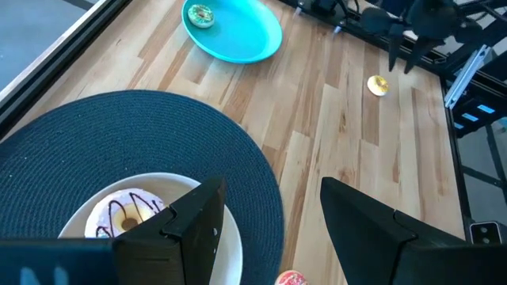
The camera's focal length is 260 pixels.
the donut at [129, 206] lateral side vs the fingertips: left
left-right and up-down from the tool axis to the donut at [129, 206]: 155 mm left, 111 mm down
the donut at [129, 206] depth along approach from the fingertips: 155 mm
